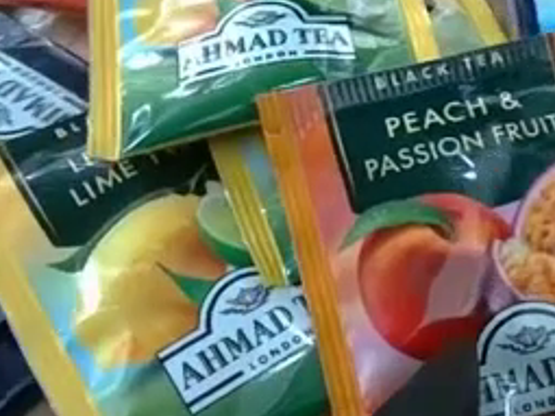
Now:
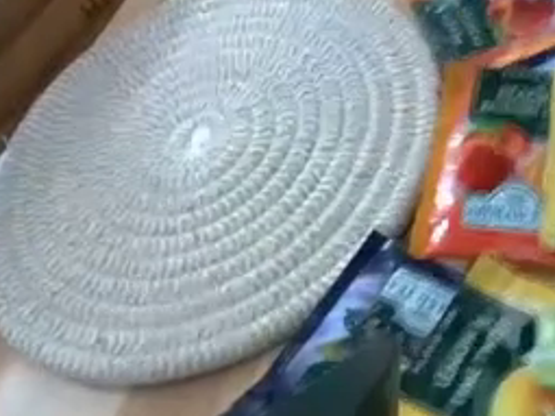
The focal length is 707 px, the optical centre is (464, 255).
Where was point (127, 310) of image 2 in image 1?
out of view
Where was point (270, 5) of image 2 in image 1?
out of view
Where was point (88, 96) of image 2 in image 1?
out of view
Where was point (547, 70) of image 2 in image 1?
out of view
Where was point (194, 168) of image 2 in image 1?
out of view
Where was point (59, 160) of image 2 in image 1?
out of view
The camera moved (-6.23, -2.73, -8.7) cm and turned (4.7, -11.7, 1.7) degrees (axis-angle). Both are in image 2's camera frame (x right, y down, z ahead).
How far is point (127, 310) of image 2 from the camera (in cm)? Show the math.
In image 1: out of view, so can't triangulate
Estimated depth ≈ 25.1 cm
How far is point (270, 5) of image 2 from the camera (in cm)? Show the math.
In image 1: out of view, so can't triangulate
Estimated depth ≈ 32.3 cm
